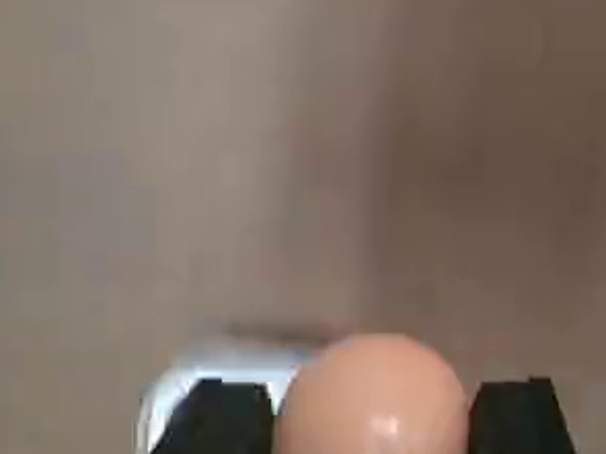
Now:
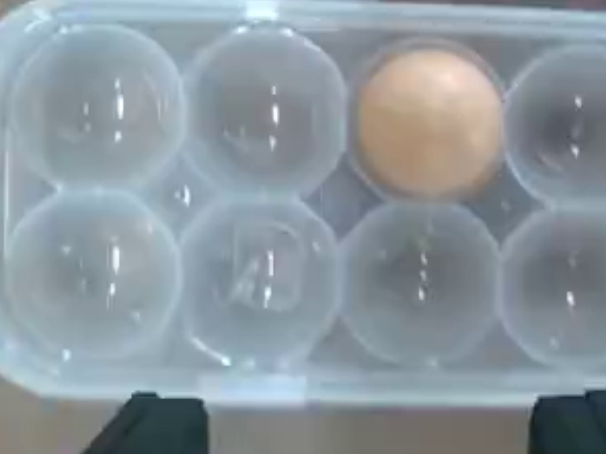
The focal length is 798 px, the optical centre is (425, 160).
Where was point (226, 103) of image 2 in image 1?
out of view
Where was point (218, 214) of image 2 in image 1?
out of view
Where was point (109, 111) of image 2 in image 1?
out of view
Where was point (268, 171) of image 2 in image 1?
out of view
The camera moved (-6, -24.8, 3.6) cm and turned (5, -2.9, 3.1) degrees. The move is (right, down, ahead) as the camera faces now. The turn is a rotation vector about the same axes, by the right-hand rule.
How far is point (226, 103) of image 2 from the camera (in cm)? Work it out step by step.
Same point in image 1: out of view, so can't triangulate
Depth by eye ~ 23.7 cm
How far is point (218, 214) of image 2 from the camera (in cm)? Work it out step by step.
Same point in image 1: out of view, so can't triangulate
Depth by eye ~ 23.4 cm
